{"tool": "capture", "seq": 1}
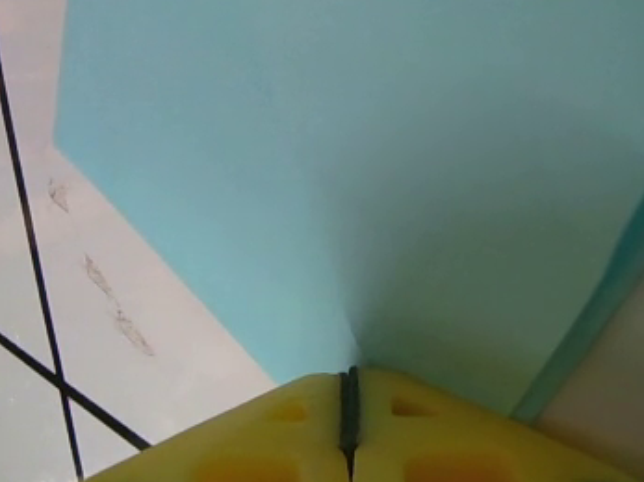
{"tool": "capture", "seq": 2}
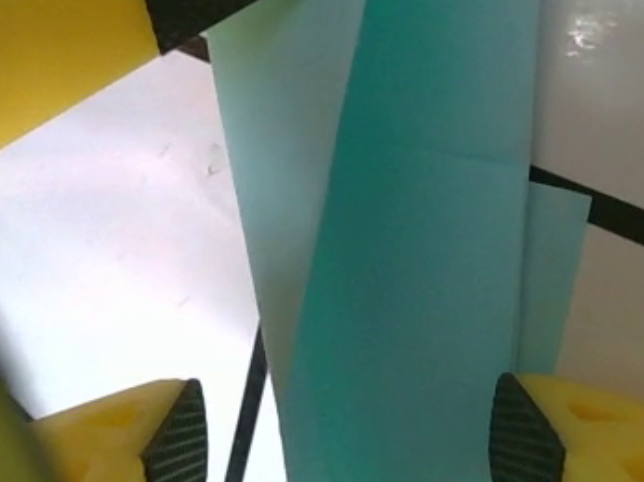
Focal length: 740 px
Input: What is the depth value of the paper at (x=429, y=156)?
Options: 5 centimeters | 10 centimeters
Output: 10 centimeters
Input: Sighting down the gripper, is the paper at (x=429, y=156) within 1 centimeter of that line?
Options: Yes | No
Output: No
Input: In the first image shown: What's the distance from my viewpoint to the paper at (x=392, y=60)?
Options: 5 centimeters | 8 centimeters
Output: 8 centimeters
